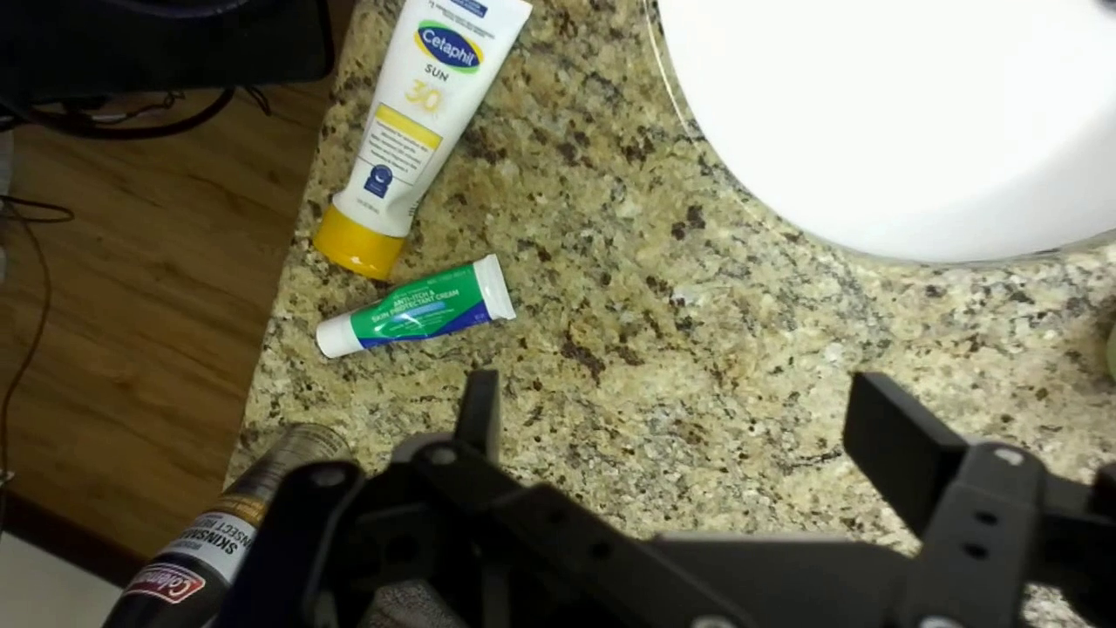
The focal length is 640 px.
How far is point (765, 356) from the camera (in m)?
0.35
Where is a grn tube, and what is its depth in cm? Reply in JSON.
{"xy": [455, 299], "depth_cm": 36.2}
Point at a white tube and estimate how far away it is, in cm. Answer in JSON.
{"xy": [455, 33], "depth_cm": 31.3}
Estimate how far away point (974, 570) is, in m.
0.08
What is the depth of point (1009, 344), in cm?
32.6
